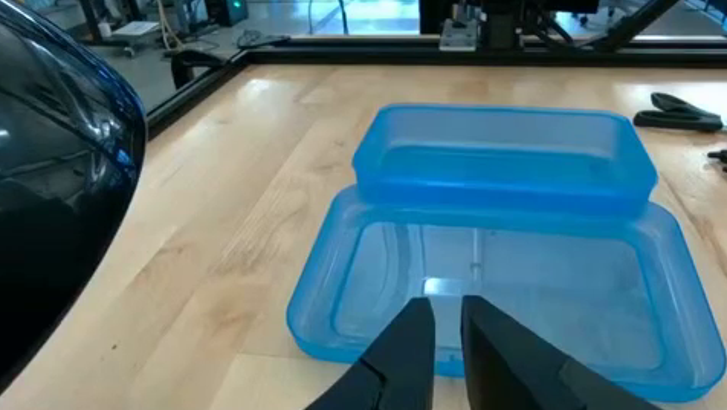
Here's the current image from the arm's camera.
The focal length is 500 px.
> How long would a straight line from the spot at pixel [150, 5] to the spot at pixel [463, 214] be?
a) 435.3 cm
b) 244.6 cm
a) 435.3 cm
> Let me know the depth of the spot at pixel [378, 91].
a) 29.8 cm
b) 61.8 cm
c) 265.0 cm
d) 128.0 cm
b) 61.8 cm
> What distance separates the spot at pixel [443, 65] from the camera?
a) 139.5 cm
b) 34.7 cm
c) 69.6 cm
c) 69.6 cm
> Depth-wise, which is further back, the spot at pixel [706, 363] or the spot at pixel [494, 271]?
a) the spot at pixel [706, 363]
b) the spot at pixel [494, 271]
b) the spot at pixel [494, 271]
